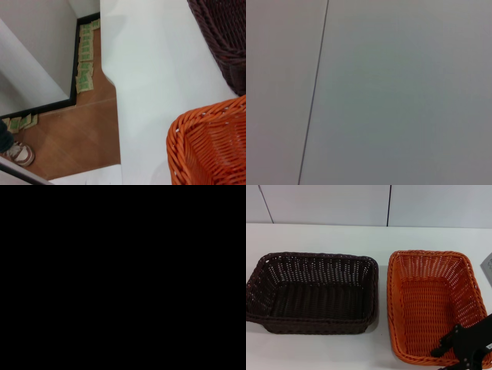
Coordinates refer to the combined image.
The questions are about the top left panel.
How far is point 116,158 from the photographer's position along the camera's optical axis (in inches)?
42.68

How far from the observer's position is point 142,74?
0.383m

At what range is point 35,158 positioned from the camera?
1.203 metres

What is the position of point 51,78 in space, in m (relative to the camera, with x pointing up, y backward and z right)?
(0.078, -1.222, -0.384)

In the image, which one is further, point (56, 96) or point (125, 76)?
point (56, 96)

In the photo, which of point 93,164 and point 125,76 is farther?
point 93,164

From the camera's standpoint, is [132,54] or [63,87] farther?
[63,87]

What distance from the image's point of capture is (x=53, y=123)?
51.84 inches

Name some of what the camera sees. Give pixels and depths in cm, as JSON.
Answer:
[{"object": "shoe", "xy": [18, 153], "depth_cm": 114.2}, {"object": "brown floor", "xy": [84, 135], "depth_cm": 121.5}, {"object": "orange basket", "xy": [209, 148], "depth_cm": 26.3}]

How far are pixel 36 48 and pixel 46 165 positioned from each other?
57.5 cm

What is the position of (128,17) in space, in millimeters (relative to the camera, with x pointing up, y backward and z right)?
(155, -484, 7)

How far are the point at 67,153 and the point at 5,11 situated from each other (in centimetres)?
70.1

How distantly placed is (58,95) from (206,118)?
1.187 metres

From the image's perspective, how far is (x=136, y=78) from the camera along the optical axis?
382 mm

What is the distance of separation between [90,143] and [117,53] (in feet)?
2.727

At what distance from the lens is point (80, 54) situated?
5.298ft

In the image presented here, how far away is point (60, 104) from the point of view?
1364 millimetres

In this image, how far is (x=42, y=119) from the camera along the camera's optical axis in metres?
1.356
